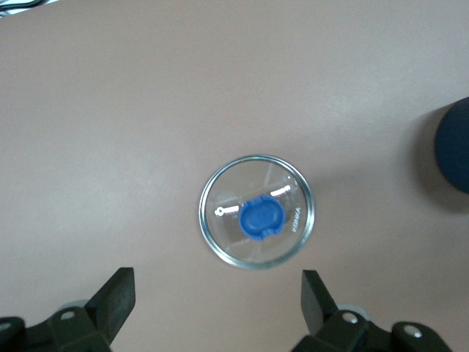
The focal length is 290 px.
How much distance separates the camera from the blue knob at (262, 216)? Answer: roughly 38 centimeters
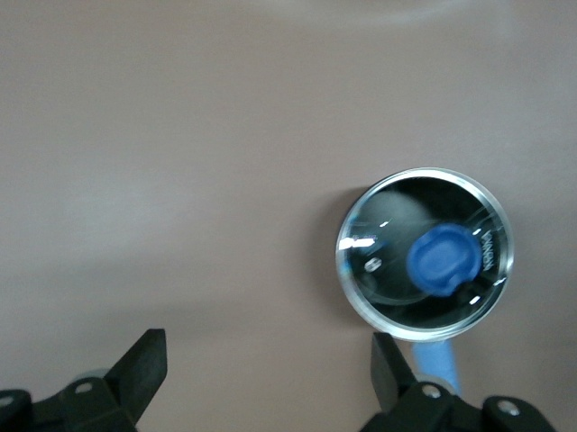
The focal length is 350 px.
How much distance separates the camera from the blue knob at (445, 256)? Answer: roughly 34 centimeters
